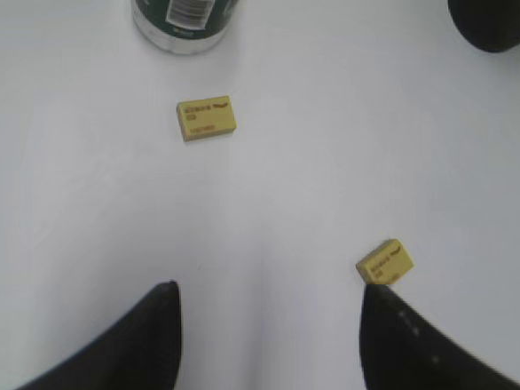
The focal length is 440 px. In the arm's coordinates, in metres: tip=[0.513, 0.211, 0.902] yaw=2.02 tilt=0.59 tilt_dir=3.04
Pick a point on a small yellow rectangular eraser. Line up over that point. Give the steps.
Small yellow rectangular eraser: at (206, 117)
Going straight down, the gripper lands at: (186, 283)
Error right in the picture ≈ 0.007 m
Error up in the picture ≈ 0.094 m
Picture right, in the arm's axes = (cos(yaw), sin(yaw)) = (cos(2.02), sin(2.02)) = (-0.434, 0.901)
Picture up, in the arm's axes = (-sin(yaw), cos(yaw)) = (-0.901, -0.434)
Move = error right · picture right + error up · picture up = 0.007 · (-0.434, 0.901) + 0.094 · (-0.901, -0.434) = (-0.088, -0.034) m
Target = tip + move = (0.513, 0.211) + (-0.088, -0.034) = (0.425, 0.177) m
Length of the move = √((-0.088)² + (-0.034)²) = 0.094 m
Lined up before moving (within 0.02 m)? 0.094 ≥ 0.02, so no
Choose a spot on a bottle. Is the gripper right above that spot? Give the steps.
Bottle: at (185, 27)
Going straight down, the gripper lands at: (186, 283)
Error right in the picture ≈ -0.011 m
Error up in the picture ≈ 0.132 m
Picture right, in the arm's axes = (cos(yaw), sin(yaw)) = (cos(2.02), sin(2.02)) = (-0.434, 0.901)
Picture up, in the arm's axes = (-sin(yaw), cos(yaw)) = (-0.901, -0.434)
Move = error right · picture right + error up · picture up = -0.011 · (-0.434, 0.901) + 0.132 · (-0.901, -0.434) = (-0.114, -0.067) m
Target = tip + move = (0.513, 0.211) + (-0.114, -0.067) = (0.399, 0.144) m
Length of the move = √((-0.114)² + (-0.067)²) = 0.132 m
Lined up (within 0.02 m)? 0.132 ≥ 0.02, so no
